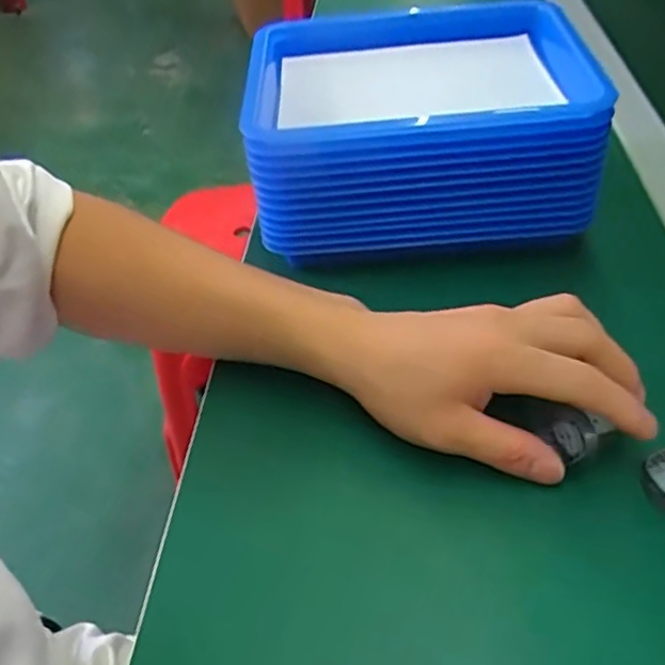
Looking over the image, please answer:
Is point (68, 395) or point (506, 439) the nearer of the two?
point (506, 439)

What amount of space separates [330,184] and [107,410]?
1.156m

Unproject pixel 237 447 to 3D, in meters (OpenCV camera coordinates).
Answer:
(-0.052, 0.064, 0.372)

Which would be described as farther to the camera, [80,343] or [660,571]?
[80,343]

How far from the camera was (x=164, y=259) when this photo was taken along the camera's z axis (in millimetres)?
369

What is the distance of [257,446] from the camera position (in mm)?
368

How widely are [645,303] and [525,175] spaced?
102mm

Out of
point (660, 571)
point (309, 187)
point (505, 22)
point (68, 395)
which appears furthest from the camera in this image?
point (68, 395)

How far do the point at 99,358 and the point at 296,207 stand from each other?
3.799 feet

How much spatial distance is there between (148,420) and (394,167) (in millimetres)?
1134

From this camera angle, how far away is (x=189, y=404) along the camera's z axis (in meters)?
1.011

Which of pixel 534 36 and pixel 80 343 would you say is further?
pixel 80 343

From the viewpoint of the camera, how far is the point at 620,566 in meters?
0.304

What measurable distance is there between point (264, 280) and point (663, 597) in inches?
9.54

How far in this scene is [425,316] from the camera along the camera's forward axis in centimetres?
33.1

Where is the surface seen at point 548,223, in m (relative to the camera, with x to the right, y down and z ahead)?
(0.137, -0.069, 0.429)

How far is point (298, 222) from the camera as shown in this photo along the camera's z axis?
0.430 m

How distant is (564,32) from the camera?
48.4 centimetres

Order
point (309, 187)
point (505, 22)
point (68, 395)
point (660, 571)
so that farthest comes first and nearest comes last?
point (68, 395) > point (505, 22) > point (309, 187) > point (660, 571)

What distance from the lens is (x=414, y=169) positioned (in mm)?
399

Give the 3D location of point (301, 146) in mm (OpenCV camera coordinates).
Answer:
(-18, -108, 394)

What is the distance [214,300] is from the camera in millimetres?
361

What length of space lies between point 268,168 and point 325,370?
137mm
